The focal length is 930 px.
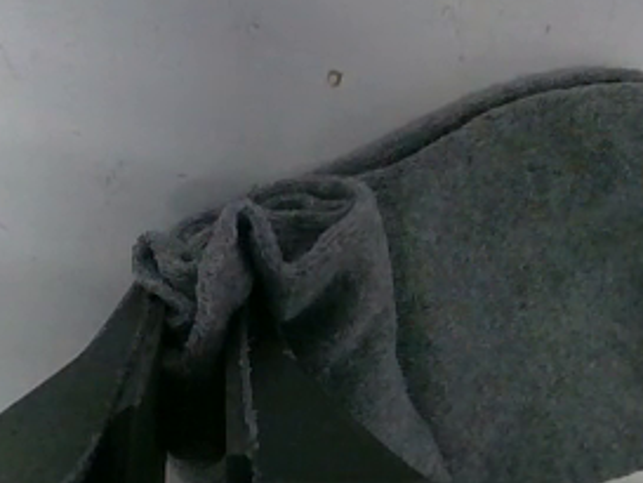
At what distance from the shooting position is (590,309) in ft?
0.601

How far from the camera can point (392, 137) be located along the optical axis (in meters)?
0.163

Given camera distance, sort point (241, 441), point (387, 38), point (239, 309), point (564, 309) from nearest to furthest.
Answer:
point (241, 441), point (239, 309), point (387, 38), point (564, 309)

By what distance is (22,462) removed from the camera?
2.99 inches

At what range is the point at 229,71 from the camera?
0.149m

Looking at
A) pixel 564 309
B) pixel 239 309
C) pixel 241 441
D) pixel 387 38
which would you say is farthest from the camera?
pixel 564 309

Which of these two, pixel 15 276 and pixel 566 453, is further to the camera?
pixel 566 453

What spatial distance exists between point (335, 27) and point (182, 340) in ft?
0.187

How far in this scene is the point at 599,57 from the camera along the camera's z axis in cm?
17.0

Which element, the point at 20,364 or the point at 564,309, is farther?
the point at 564,309

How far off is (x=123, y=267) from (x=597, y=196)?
0.086m

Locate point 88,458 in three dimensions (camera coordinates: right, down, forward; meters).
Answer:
(-0.020, 0.018, 0.078)

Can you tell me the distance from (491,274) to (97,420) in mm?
101

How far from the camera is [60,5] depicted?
136 mm

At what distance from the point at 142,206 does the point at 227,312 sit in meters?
0.028

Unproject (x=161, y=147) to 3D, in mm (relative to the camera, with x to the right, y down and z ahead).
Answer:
(-26, -16, 150)

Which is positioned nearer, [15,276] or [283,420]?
[283,420]

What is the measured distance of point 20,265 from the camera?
0.149m

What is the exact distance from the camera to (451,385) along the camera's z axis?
7.07 inches

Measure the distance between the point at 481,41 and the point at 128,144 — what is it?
6.4cm

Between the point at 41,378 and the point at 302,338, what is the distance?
4.6 cm

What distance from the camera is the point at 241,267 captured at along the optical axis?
144 millimetres

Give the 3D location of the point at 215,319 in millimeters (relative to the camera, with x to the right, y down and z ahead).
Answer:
(-16, 11, 135)
